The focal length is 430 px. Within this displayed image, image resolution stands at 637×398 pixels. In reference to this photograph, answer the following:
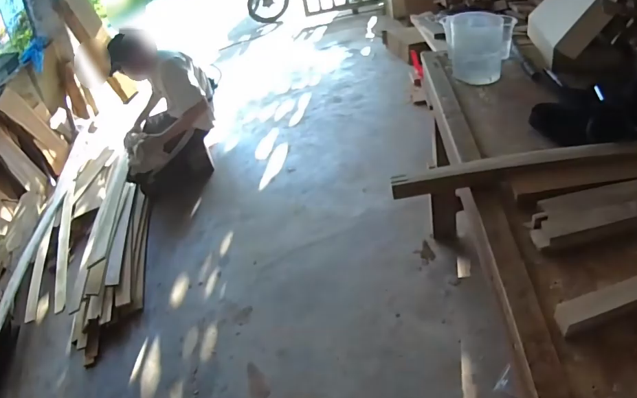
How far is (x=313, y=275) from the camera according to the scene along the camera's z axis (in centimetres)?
144.7

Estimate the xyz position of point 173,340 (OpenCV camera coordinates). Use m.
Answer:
(-0.561, 0.486, 1.448)

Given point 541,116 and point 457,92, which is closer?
point 541,116

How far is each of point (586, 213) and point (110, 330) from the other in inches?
64.83

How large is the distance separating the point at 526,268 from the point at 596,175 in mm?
237

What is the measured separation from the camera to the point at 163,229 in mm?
1968

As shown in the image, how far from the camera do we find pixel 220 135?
2414 millimetres

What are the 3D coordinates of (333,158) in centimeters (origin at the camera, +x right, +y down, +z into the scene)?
(6.9, -18.9, 200.1)

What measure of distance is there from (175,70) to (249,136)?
643 mm

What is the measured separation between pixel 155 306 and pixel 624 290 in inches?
63.17

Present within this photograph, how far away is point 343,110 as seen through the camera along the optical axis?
233.3cm

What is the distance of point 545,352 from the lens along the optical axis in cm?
44.9

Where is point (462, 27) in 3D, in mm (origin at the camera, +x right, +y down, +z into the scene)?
(328, -439, 953)

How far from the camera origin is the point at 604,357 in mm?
423

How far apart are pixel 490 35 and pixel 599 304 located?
728 millimetres

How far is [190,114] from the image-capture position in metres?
1.998

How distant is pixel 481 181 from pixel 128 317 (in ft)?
4.867

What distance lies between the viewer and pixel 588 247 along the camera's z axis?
545mm

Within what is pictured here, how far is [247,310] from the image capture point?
141.6cm
